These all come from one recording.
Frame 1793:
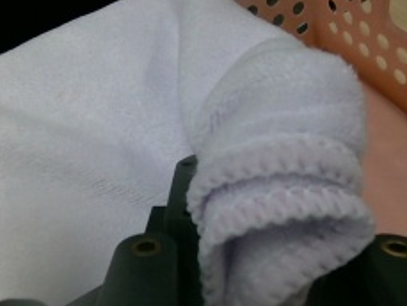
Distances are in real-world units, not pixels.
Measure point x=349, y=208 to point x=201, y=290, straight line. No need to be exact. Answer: About 3 centimeters apart.
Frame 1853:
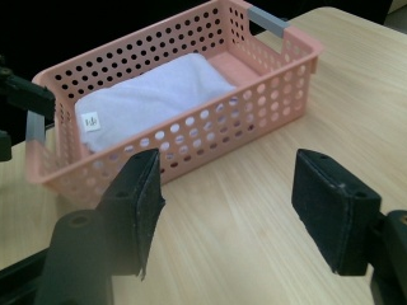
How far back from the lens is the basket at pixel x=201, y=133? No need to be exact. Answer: Close to 27 centimeters.
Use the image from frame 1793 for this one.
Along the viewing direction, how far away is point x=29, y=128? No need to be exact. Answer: Roughly 16 centimeters.
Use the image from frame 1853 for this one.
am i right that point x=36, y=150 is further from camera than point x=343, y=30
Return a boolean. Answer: False
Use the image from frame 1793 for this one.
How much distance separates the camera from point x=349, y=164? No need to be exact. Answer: Approximately 7 centimeters.
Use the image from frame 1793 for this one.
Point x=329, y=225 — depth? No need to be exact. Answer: Close to 7 centimeters.
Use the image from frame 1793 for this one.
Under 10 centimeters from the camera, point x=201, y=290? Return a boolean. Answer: True
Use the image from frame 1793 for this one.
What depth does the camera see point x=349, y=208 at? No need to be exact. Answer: Close to 6 centimeters.
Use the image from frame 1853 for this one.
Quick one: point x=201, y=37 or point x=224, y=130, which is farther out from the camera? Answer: The more distant is point x=201, y=37.
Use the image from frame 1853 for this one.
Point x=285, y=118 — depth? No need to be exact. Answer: Roughly 31 centimeters.
